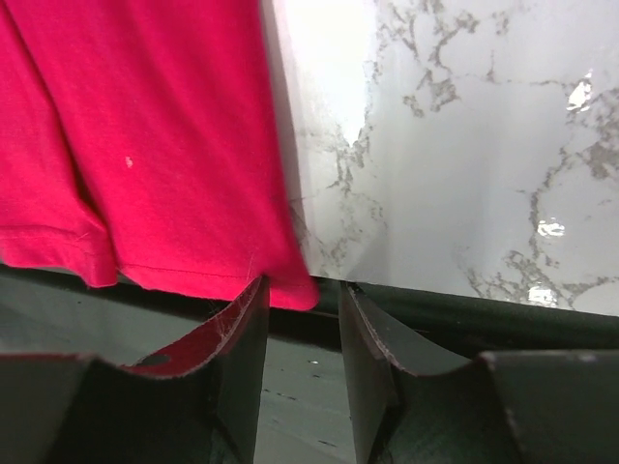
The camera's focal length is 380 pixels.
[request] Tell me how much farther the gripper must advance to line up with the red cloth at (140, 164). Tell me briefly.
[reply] 30 millimeters.
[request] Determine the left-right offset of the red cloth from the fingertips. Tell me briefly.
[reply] Maybe 60 millimeters left.
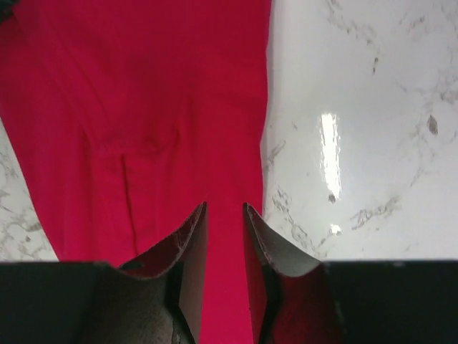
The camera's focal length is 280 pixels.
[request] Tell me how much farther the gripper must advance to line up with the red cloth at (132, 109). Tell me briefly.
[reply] 87 millimeters.
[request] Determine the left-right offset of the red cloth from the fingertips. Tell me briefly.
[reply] Maybe 67 millimeters left.
